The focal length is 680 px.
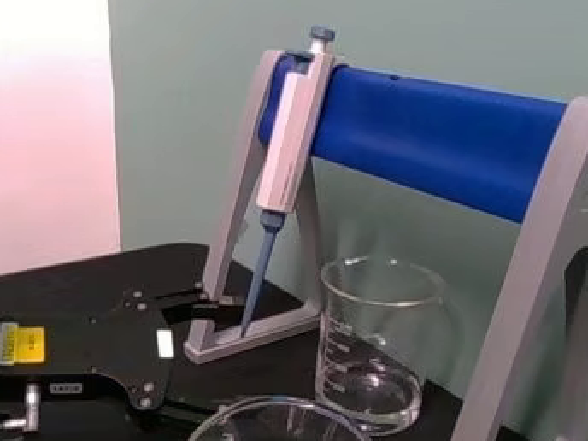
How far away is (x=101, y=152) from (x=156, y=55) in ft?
0.781

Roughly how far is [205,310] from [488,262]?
246mm

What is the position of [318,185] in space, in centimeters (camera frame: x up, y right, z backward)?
(3.5, 2.4, -70.6)

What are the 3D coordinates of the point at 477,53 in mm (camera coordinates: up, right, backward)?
(124, 137, -526)

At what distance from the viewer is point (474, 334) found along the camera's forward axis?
1.869 ft

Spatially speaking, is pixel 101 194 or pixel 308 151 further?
pixel 101 194

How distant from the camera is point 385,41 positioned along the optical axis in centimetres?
59.9

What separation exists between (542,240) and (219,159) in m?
0.542

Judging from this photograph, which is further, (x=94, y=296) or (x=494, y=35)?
(x=94, y=296)

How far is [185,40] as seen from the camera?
34.29 inches

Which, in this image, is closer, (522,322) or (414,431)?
(522,322)

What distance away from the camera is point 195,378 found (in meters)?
0.580

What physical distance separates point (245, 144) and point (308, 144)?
0.247 ft

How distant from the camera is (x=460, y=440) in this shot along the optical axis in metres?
0.397

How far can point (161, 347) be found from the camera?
0.376m

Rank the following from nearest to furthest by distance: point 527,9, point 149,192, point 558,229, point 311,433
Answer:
1. point 311,433
2. point 558,229
3. point 527,9
4. point 149,192

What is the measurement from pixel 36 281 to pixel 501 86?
534 mm

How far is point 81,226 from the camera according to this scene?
3.698 ft

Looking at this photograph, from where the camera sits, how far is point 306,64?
0.500 meters

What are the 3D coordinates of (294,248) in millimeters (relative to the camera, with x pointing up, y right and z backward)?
(-32, 0, -751)

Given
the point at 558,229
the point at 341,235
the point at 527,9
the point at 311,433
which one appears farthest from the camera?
the point at 341,235

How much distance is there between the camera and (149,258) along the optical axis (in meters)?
0.830

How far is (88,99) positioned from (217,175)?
0.334 meters
